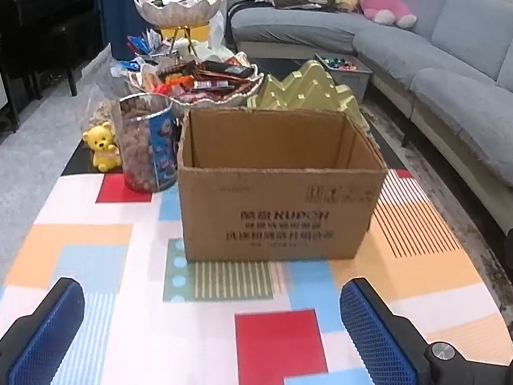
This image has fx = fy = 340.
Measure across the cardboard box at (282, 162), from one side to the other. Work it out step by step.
True size ≈ 20.3 cm
Opposite edges: (282, 110), (282, 259)
Apparent size = 259 − 110 = 149 px
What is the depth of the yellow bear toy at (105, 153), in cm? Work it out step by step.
True size ≈ 8.5 cm
Opposite edges: (94, 126), (112, 169)
Apparent size = √((112 − 94)² + (169 − 126)²) = 47 px
Depth = focal length × true size ÷ apparent size = 340 × 8.5 ÷ 47 = 61.5 cm
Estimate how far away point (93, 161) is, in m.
0.61
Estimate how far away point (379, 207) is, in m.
0.52
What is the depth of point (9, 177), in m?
1.32
